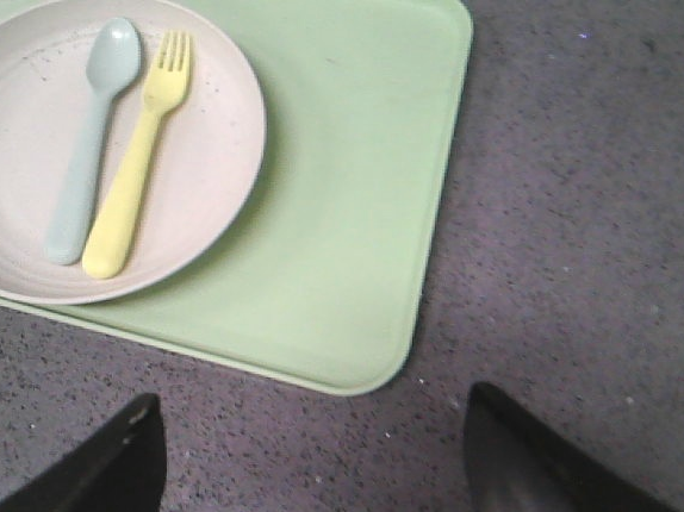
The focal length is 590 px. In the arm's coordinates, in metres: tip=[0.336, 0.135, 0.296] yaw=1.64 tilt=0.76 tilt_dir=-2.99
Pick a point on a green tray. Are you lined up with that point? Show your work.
Green tray: pixel (304, 297)
Going straight down, the gripper lands at: (356, 485)
Gap right in the image ≈ -0.023 m
Gap up in the image ≈ 0.095 m
Image right, in the arm's axes = (cos(yaw), sin(yaw)) = (cos(1.64), sin(1.64)) = (-0.069, 0.998)
Image up, in the arm's axes = (-sin(yaw), cos(yaw)) = (-0.998, -0.069)
Move = gap right · image right + gap up · image up = -0.023 · (-0.069, 0.998) + 0.095 · (-0.998, -0.069) = (-0.093, -0.030) m
Target = tip + move = (0.336, 0.135) + (-0.093, -0.030) = (0.243, 0.105) m
Length of the move = √((-0.093)² + (-0.030)²) = 0.098 m
Lined up (within 0.02 m)? 0.098 ≥ 0.02, so no
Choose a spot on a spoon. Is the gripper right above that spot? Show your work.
Spoon: pixel (113, 68)
Going straight down, the gripper lands at: (356, 485)
Gap right in the image ≈ -0.136 m
Gap up in the image ≈ 0.239 m
Image right, in the arm's axes = (cos(yaw), sin(yaw)) = (cos(1.64), sin(1.64)) = (-0.069, 0.998)
Image up, in the arm's axes = (-sin(yaw), cos(yaw)) = (-0.998, -0.069)
Move = gap right · image right + gap up · image up = -0.136 · (-0.069, 0.998) + 0.239 · (-0.998, -0.069) = (-0.229, -0.152) m
Target = tip + move = (0.336, 0.135) + (-0.229, -0.152) = (0.107, -0.017) m
Length of the move = √((-0.229)² + (-0.152)²) = 0.275 m
Lined up (within 0.02 m)? 0.275 ≥ 0.02, so no
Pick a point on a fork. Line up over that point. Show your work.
Fork: pixel (166, 86)
Going straight down, the gripper lands at: (356, 485)
Gap right in the image ≈ -0.105 m
Gap up in the image ≈ 0.229 m
Image right, in the arm's axes = (cos(yaw), sin(yaw)) = (cos(1.64), sin(1.64)) = (-0.069, 0.998)
Image up, in the arm's axes = (-sin(yaw), cos(yaw)) = (-0.998, -0.069)
Move = gap right · image right + gap up · image up = -0.105 · (-0.069, 0.998) + 0.229 · (-0.998, -0.069) = (-0.221, -0.121) m
Target = tip + move = (0.336, 0.135) + (-0.221, -0.121) = (0.115, 0.014) m
Length of the move = √((-0.221)² + (-0.121)²) = 0.252 m
Lined up already (within 0.02 m)? 0.252 ≥ 0.02, so no
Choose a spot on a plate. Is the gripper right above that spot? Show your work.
Plate: pixel (12, 98)
Going straight down, the gripper lands at: (356, 485)
Gap right in the image ≈ -0.198 m
Gap up in the image ≈ 0.223 m
Image right, in the arm's axes = (cos(yaw), sin(yaw)) = (cos(1.64), sin(1.64)) = (-0.069, 0.998)
Image up, in the arm's axes = (-sin(yaw), cos(yaw)) = (-0.998, -0.069)
Move = gap right · image right + gap up · image up = -0.198 · (-0.069, 0.998) + 0.223 · (-0.998, -0.069) = (-0.209, -0.213) m
Target = tip + move = (0.336, 0.135) + (-0.209, -0.213) = (0.127, -0.078) m
Length of the move = √((-0.209)² + (-0.213)²) = 0.298 m
Lined up (within 0.02 m)? 0.298 ≥ 0.02, so no
